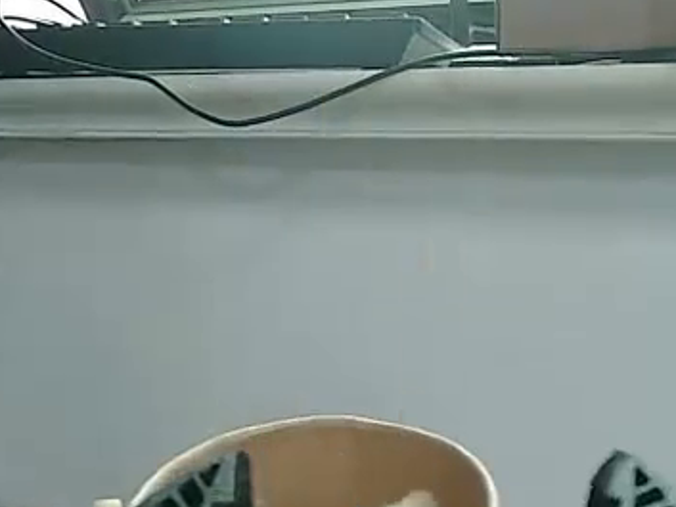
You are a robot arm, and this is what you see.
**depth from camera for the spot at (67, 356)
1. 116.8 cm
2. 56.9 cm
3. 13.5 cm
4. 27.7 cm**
2

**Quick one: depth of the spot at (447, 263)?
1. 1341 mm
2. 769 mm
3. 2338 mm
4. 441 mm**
4

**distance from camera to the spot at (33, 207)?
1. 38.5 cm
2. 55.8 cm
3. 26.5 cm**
2

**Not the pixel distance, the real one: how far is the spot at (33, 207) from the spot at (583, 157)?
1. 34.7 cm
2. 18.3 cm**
1

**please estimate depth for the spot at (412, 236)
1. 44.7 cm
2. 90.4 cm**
1

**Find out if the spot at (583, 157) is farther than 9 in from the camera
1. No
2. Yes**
2

